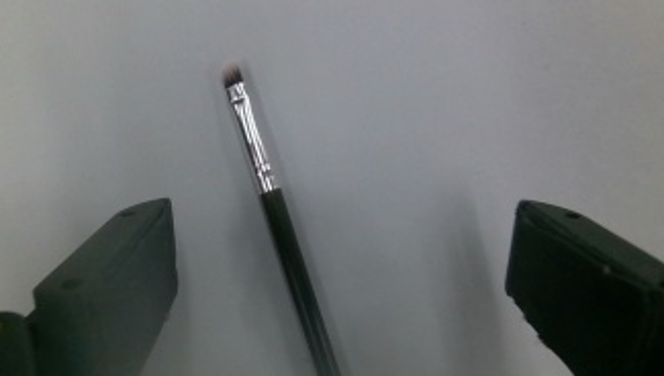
I'm checking: the thin make-up brush at (278, 217) further than 200mm from the camera? Yes or no? Answer: no
Give me the range from the camera to point (154, 3). No need to be exact. Answer: 122mm
Let me know the depth of point (113, 60). No need to be exact. Answer: 121mm
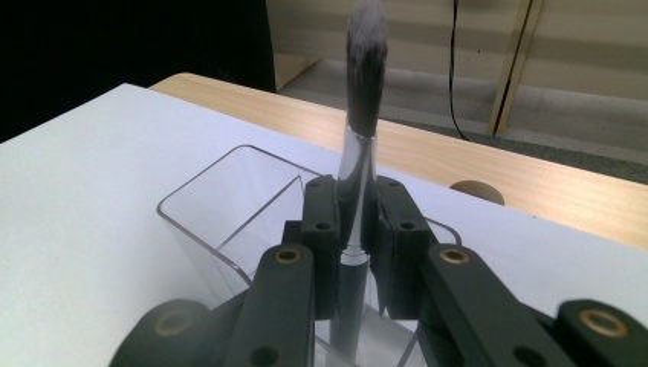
I'm checking: the organizer at (230, 207) further than 300mm from the camera? Yes or no? Answer: no
Give me the range from the camera to the makeup brush at (359, 130). No need to be exact. Answer: 80mm
Let me know the depth of point (127, 42). No need to be exact. Answer: 840mm
